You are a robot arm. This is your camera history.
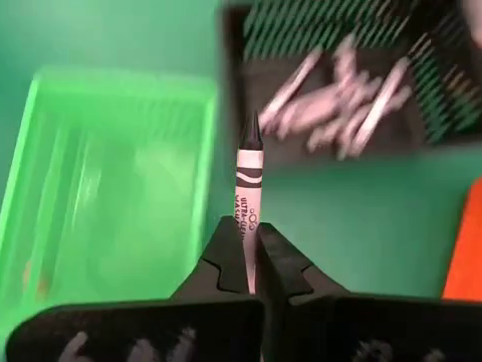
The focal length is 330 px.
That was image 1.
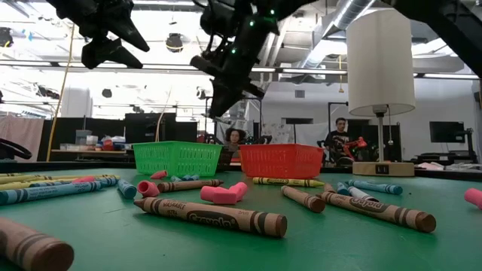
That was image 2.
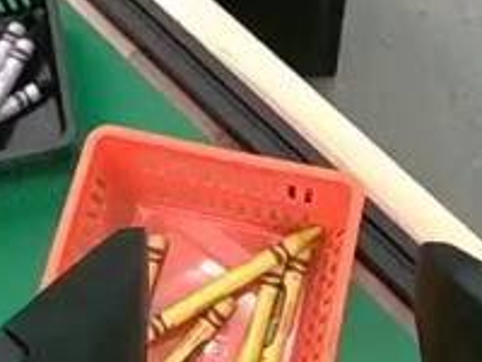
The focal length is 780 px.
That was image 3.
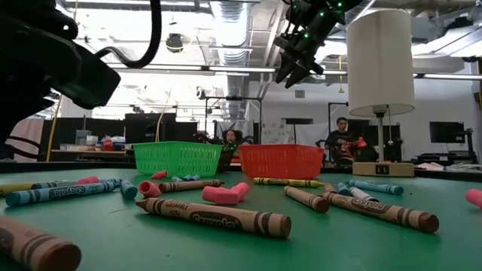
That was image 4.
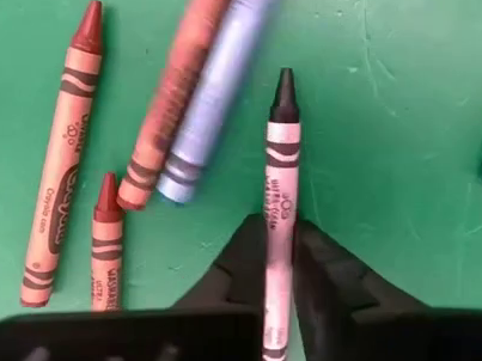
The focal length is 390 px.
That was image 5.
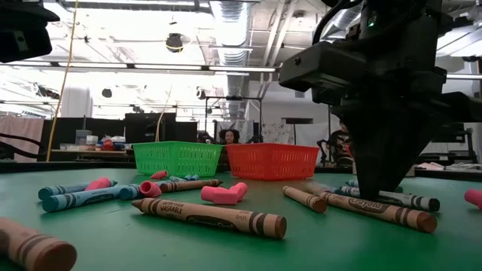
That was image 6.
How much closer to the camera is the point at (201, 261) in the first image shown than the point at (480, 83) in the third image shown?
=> 117.9 centimeters
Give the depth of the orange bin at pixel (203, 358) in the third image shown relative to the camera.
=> about 33.6 centimeters
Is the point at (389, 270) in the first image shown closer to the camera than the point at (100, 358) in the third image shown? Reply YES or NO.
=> NO
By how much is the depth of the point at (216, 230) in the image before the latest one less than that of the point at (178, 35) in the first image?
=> 15.0 centimeters
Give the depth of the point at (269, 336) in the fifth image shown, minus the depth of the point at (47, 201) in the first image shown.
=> -9.6 centimeters
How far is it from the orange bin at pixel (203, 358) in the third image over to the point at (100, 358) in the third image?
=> about 26.6 centimeters
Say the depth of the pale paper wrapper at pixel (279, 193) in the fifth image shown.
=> about 9.7 centimeters
